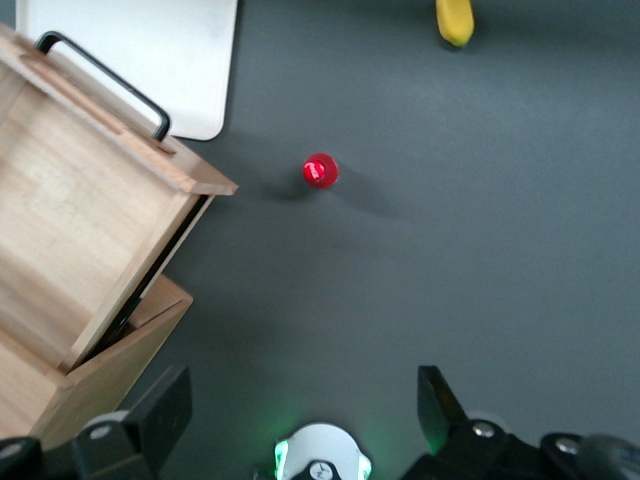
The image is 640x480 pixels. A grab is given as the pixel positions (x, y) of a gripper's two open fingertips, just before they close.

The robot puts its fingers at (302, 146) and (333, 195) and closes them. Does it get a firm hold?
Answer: Yes

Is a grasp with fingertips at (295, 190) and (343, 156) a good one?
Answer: Yes

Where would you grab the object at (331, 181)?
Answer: [[314, 192], [327, 150]]

